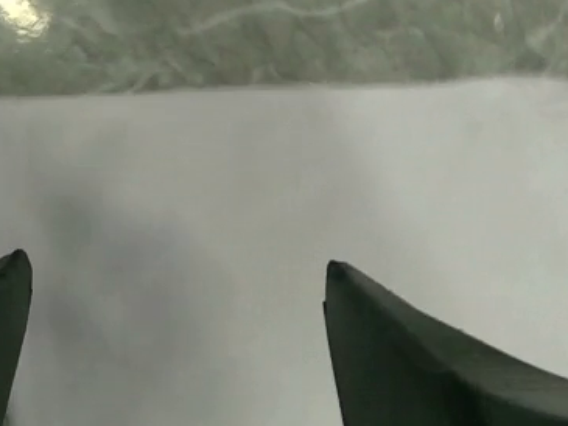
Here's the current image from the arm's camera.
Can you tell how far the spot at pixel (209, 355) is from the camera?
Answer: Roughly 0.265 m
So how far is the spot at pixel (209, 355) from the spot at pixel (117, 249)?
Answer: Roughly 0.066 m
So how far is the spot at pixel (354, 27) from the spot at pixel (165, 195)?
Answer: Roughly 0.107 m
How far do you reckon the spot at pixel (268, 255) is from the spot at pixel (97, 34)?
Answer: Roughly 0.117 m
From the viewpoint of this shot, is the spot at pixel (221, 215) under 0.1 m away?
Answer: No
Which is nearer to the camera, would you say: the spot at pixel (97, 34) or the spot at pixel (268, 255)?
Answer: The spot at pixel (97, 34)
